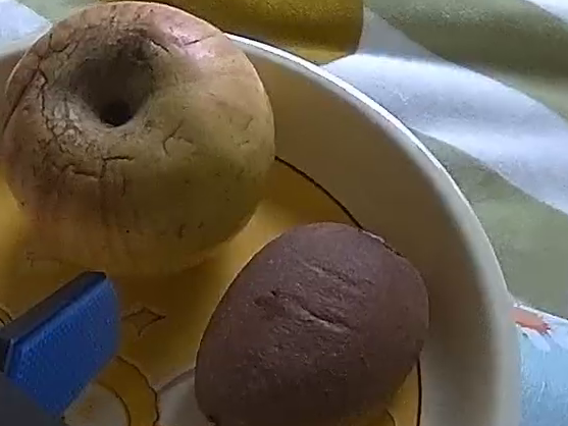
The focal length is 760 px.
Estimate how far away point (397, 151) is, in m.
0.213
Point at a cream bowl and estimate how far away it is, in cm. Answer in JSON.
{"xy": [464, 250], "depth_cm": 19.5}
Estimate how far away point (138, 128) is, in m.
0.172
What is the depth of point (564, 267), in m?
0.438
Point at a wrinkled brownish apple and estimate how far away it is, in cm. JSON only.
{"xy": [138, 138], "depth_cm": 17.1}
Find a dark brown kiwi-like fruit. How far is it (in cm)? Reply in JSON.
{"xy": [312, 336], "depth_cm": 17.0}
